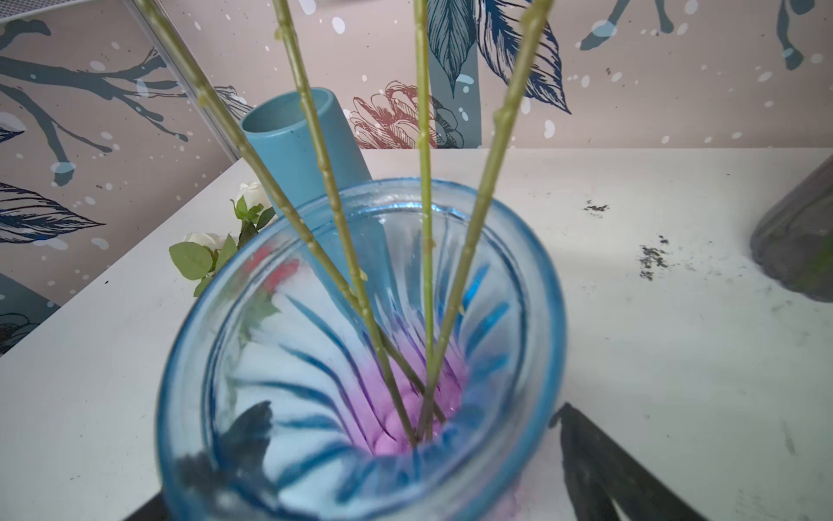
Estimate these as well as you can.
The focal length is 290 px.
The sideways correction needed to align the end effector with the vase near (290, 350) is 4.3 centimetres to the left.
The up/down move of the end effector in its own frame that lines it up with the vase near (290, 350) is 1.3 centimetres up.
